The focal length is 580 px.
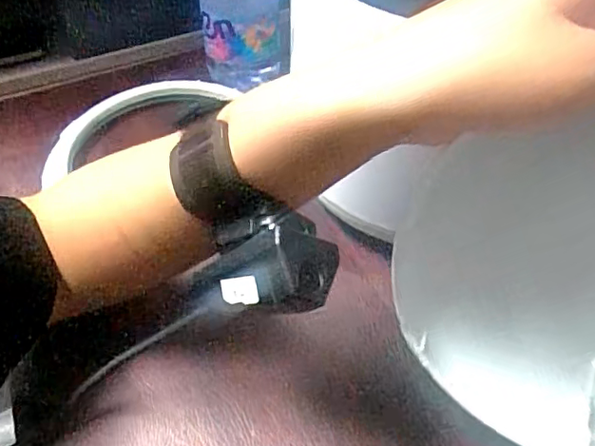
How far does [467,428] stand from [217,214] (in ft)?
0.61

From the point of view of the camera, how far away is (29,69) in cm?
53.5

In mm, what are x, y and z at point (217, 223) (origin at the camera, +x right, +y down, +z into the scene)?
(-38, -1, 263)

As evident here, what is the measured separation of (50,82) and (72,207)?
298mm

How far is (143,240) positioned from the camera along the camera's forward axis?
0.926 feet

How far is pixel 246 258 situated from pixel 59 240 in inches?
4.71

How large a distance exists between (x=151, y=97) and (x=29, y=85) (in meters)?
0.13

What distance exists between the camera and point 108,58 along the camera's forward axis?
54.7 centimetres

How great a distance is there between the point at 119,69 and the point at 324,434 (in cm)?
39.8

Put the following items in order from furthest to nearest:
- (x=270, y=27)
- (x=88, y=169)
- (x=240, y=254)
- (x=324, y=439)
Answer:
1. (x=270, y=27)
2. (x=324, y=439)
3. (x=88, y=169)
4. (x=240, y=254)

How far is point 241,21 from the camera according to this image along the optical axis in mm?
482

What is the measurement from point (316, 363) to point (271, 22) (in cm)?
28.7

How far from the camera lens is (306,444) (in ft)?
1.09

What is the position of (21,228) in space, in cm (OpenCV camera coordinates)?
(-14.8, 0.3, 29.7)

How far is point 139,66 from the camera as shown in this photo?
0.56 meters

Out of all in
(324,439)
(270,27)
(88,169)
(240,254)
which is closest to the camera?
(240,254)

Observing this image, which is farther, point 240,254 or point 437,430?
point 437,430

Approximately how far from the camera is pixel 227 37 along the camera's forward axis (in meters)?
0.50

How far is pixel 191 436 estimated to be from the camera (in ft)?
1.09

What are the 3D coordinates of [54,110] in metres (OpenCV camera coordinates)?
(-0.242, -0.111, 0.544)

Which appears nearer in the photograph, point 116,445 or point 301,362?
point 116,445

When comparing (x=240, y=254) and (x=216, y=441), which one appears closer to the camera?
(x=240, y=254)

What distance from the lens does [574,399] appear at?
12.34 inches
